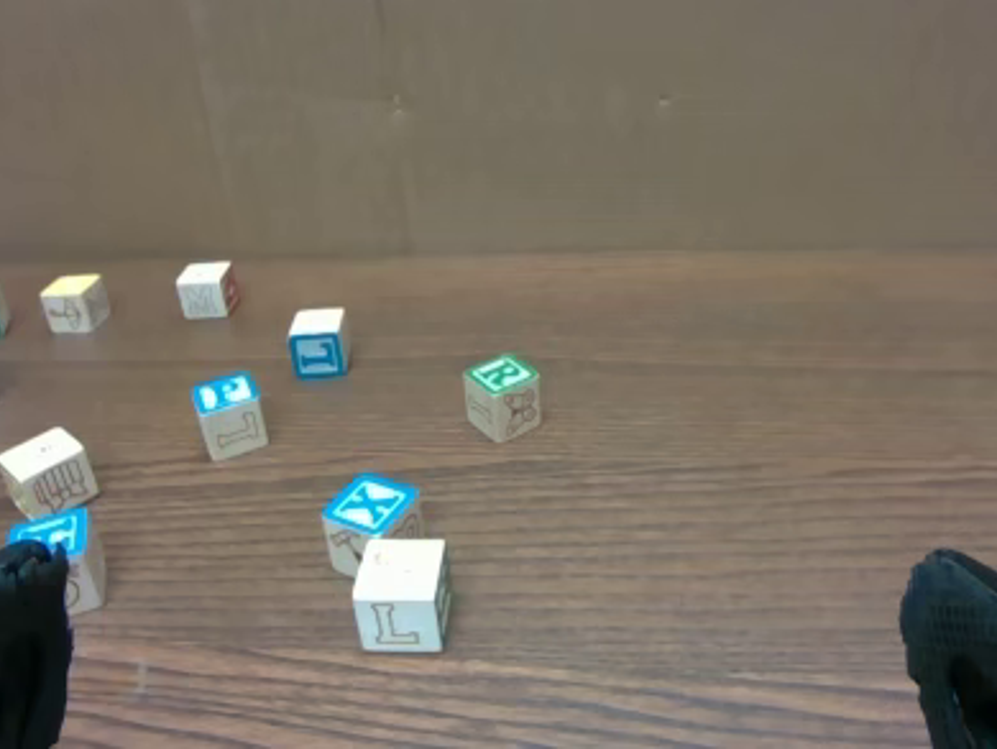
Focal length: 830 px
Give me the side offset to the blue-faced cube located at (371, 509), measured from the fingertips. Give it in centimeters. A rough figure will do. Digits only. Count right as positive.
-6
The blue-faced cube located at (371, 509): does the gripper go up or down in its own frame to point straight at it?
down
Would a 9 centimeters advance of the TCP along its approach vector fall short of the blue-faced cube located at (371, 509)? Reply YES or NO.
YES
